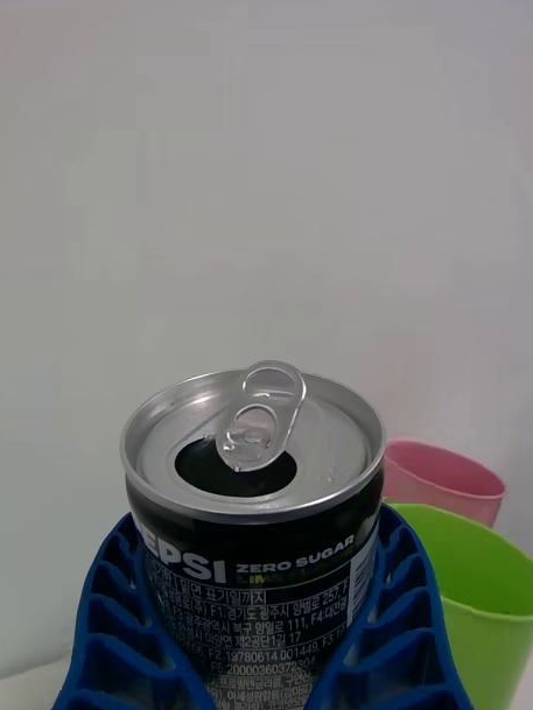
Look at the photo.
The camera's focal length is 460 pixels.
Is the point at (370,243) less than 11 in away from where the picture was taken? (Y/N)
N
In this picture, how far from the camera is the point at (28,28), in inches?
13.0 in
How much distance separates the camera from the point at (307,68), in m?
0.460 m
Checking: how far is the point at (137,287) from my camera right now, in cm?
42.3 cm
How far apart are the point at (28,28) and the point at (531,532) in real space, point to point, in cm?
128.9 cm
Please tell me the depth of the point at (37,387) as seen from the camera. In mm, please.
398 mm
